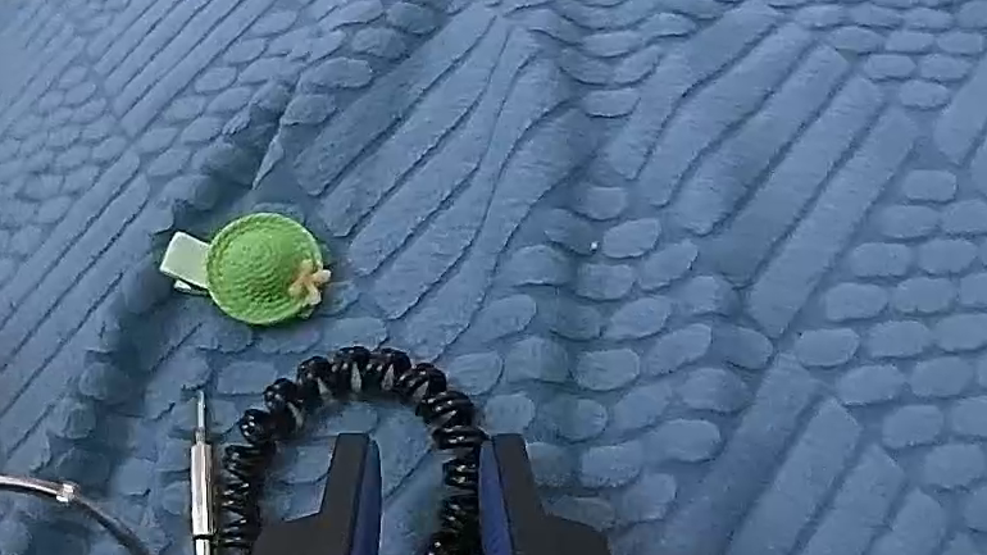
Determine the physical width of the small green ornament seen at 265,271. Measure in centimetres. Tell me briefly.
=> Looks like 2.9 cm.
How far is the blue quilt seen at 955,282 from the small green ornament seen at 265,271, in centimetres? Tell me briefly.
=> Just about 13.9 cm.
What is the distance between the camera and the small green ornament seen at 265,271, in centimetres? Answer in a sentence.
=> It's roughly 15.8 cm from the lens.
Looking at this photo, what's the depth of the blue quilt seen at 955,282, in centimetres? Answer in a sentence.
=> I'd say 12.8 cm.
